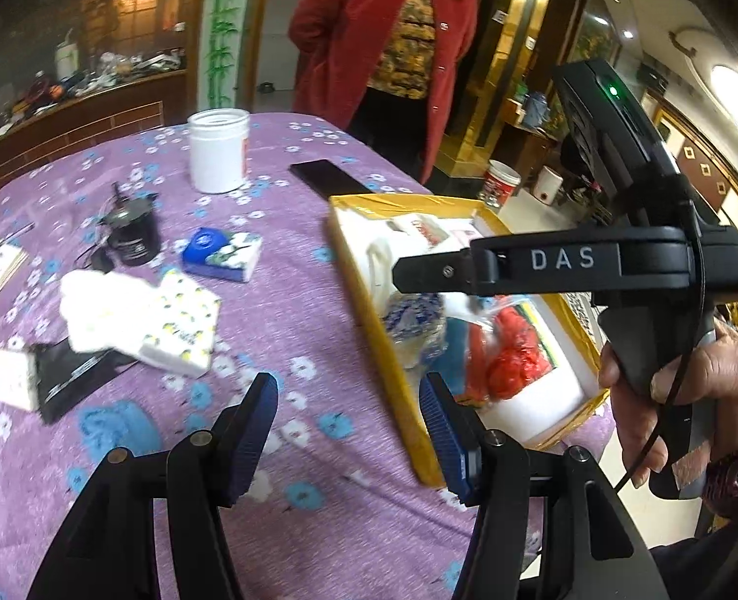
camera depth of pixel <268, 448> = 18.6 cm.
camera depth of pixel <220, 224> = 31.6 cm.
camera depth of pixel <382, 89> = 70.4 cm.
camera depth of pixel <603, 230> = 7.2 cm.
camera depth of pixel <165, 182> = 36.3 cm.
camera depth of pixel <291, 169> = 44.9 cm.
